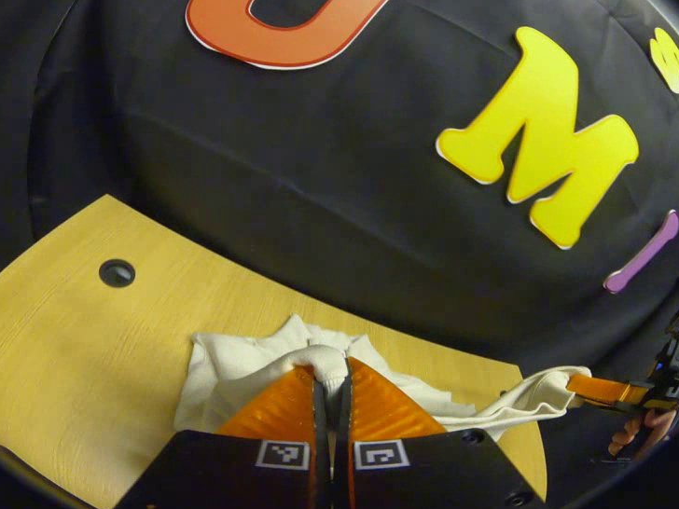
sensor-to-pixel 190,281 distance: 399 millimetres
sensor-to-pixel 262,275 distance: 518 millimetres
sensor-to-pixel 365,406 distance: 94 millimetres
